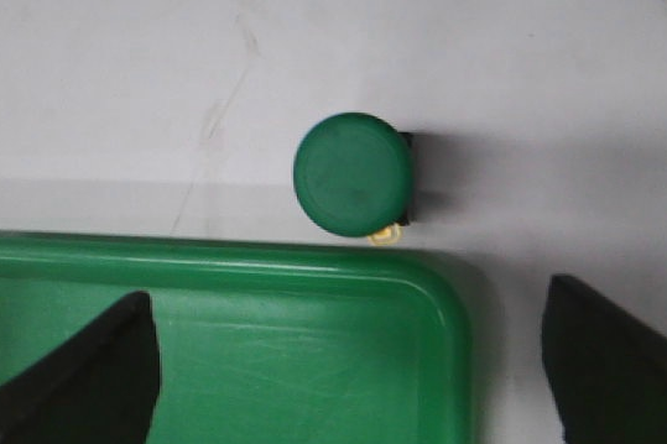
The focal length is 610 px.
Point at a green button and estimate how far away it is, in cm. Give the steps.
Pixel: (354, 177)
Endpoints: (353, 113), (353, 236)
Size in pixels = 236 - 113 = 123 px
Physical size ≈ 3.9 cm
Depth = focal length × physical size / size in pixels = 610 × 3.9 / 123 = 19.3 cm
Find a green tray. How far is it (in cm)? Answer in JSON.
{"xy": [262, 351], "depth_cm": 26.9}
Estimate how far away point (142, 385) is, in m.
0.104
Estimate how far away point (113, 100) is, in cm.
28.9
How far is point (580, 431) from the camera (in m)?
0.101
